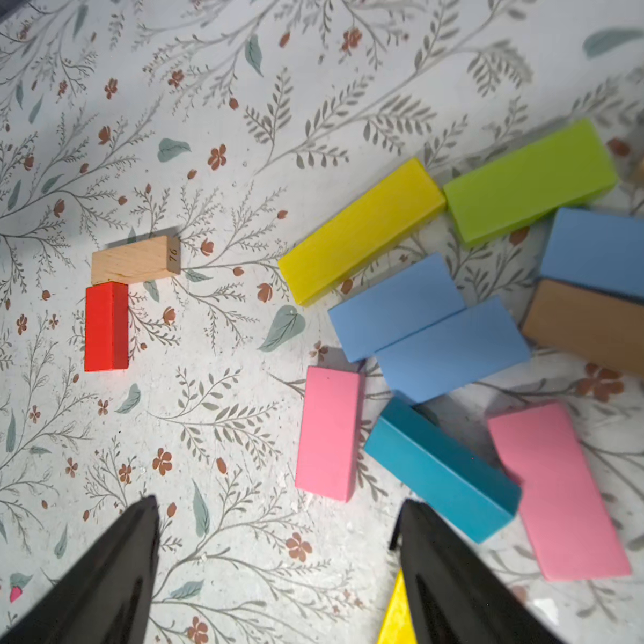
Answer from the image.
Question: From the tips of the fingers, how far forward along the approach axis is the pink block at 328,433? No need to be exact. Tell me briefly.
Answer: Close to 3 inches.

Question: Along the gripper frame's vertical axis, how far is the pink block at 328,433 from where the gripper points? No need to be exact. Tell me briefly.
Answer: The gripper should go 2 inches down.

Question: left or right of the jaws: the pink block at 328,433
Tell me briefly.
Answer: Right.

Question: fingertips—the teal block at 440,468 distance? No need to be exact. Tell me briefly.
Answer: The teal block at 440,468 is 3 inches away.

